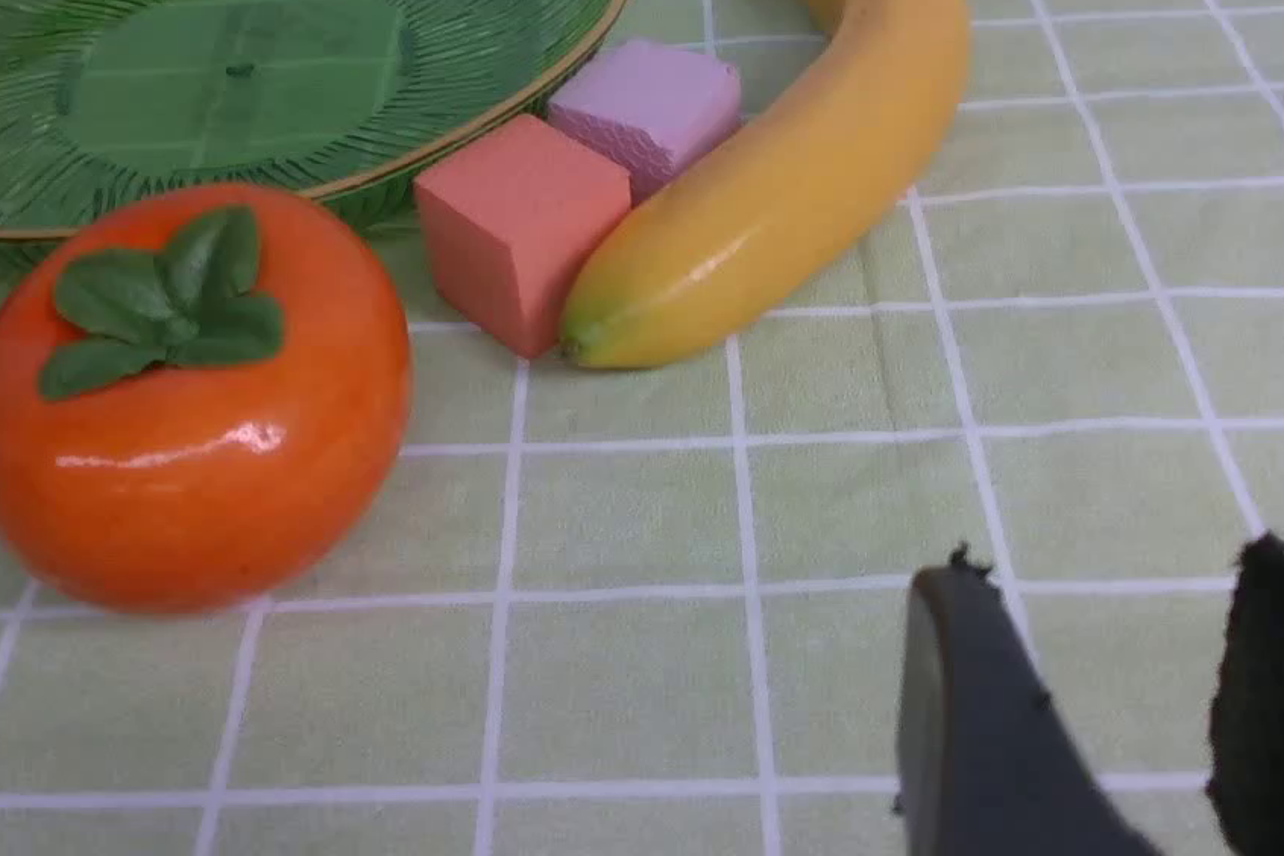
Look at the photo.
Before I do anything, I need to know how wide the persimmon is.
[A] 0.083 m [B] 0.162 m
A
